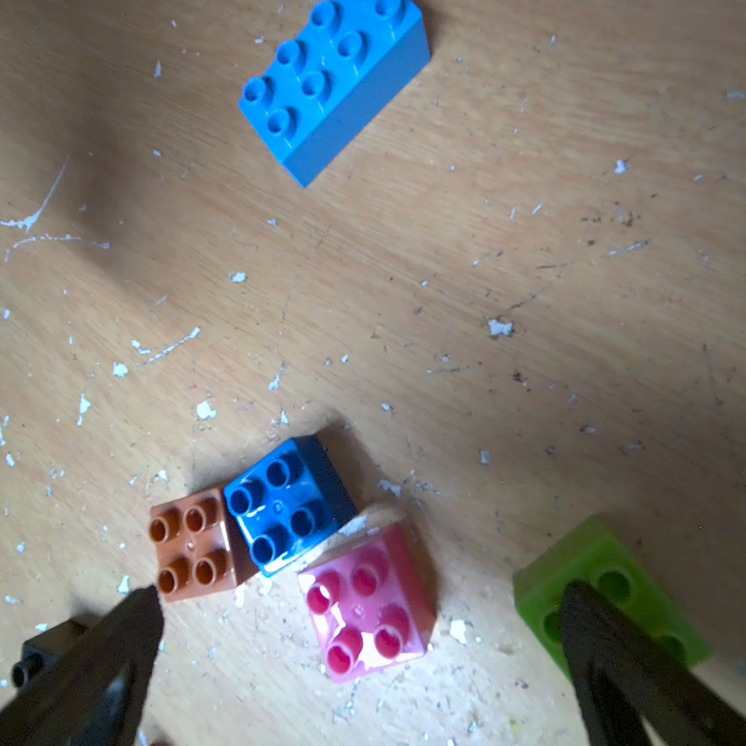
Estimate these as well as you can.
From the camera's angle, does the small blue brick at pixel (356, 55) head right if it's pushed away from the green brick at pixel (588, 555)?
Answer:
No.
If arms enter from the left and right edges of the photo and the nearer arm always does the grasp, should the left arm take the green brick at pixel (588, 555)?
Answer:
No.
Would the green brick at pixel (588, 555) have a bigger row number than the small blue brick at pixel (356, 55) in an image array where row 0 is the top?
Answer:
Yes.
